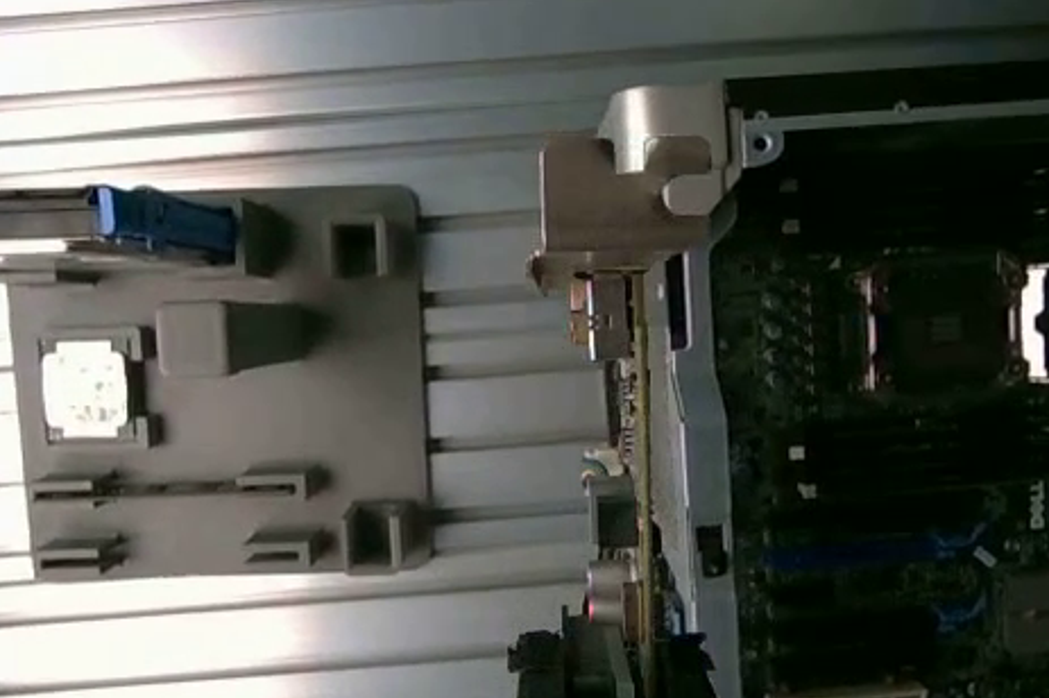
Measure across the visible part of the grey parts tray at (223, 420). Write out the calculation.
Physical span ~ 21.6 cm
Edges: (19, 394), (422, 377)
Apparent span = sqrt((422 - 19)**2 + (394 - 377)**2) = 403 px
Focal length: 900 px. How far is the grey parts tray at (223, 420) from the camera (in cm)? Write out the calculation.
Depth = focal length * physical span / apparent span = 900 * 21.6 / 403 = 48.2 cm
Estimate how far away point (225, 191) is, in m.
0.467
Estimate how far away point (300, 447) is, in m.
0.484
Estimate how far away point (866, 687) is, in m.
0.486
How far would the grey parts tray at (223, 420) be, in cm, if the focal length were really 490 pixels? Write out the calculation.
Depth = focal length * physical span / apparent span = 490 * 21.6 / 403 = 26.3 cm
